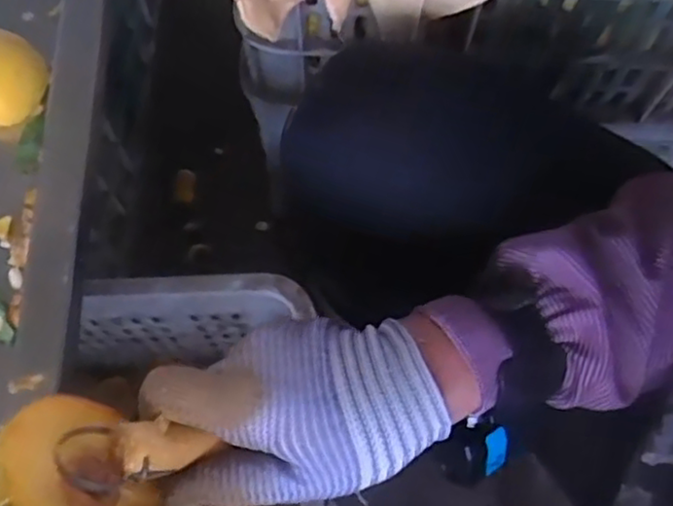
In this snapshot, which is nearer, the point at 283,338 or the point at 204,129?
the point at 283,338

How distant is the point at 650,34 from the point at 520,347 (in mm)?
308

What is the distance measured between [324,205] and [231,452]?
6.84 inches

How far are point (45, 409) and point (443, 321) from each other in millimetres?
178

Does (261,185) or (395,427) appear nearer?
(395,427)

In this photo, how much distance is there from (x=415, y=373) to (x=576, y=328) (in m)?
0.076

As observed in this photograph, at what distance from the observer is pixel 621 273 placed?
33.1 centimetres

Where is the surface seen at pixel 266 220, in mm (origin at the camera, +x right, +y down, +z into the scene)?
(-88, -40, 863)

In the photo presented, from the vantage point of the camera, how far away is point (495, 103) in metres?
0.401

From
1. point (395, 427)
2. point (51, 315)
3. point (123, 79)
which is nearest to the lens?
point (395, 427)

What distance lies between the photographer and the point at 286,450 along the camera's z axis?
0.287m

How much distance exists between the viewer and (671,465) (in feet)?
1.077

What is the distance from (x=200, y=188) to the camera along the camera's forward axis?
2.902 feet

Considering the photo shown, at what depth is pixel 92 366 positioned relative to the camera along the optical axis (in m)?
0.763

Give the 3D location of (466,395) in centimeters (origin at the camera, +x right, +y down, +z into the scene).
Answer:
(5.8, 6.4, 31.4)

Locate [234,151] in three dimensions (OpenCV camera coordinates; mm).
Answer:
(-135, -133, 906)

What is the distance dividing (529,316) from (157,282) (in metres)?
0.313

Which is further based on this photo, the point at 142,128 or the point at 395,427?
the point at 142,128

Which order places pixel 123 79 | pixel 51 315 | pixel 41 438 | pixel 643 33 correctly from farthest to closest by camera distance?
pixel 123 79
pixel 643 33
pixel 51 315
pixel 41 438

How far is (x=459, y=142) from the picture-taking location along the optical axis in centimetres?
38.9

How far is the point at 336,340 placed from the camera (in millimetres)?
322

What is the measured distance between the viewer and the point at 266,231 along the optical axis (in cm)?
86.1

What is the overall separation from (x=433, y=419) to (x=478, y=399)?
25mm
